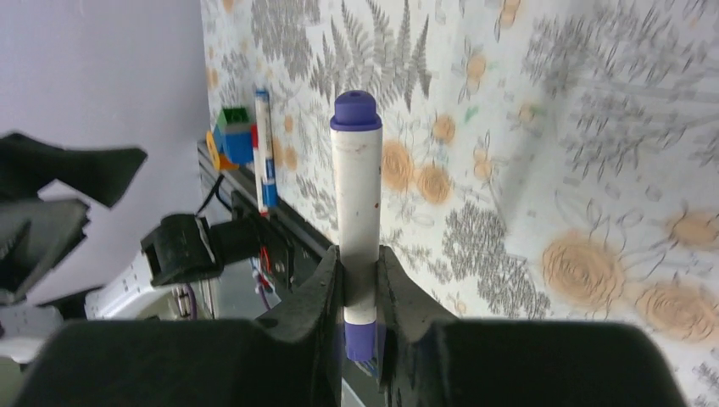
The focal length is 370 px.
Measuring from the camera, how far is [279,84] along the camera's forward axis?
1.345ft

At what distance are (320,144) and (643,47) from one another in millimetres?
268

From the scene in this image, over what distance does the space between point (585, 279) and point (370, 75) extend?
203 millimetres

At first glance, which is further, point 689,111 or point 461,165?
point 461,165

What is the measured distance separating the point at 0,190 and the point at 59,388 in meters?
0.369

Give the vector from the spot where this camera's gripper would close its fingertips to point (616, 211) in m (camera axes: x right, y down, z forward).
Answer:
(0.121, -0.016, 0.022)

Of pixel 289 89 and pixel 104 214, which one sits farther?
pixel 104 214

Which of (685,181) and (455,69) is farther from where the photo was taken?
(455,69)

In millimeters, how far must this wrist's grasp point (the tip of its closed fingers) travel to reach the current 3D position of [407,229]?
147

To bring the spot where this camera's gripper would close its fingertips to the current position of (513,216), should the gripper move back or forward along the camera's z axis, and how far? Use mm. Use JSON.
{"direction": "forward", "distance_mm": 66}

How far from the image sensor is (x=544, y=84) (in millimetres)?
186

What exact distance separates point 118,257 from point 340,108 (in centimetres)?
81.1

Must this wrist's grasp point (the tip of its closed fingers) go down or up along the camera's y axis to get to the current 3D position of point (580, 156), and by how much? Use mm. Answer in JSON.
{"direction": "up", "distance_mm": 44}

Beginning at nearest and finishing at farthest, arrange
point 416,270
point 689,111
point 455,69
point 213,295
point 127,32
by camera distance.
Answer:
point 689,111 → point 455,69 → point 416,270 → point 127,32 → point 213,295

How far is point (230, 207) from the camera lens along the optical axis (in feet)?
2.089

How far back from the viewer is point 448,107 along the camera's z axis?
235 millimetres

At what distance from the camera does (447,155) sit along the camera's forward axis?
24.4cm

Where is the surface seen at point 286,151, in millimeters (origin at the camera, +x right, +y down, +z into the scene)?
(-90, -66, 429)

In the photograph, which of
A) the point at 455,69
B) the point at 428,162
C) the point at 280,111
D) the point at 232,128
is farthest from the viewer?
the point at 232,128

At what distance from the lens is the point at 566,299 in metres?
0.200

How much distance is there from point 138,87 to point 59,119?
128 millimetres

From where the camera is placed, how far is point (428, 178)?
26.2 centimetres

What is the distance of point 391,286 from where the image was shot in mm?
98

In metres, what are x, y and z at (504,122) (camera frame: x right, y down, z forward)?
(0.080, -0.048, 0.207)

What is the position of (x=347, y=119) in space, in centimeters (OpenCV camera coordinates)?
(-0.4, -2.2, 9.1)

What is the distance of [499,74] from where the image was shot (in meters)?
0.203

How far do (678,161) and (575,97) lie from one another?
0.168ft
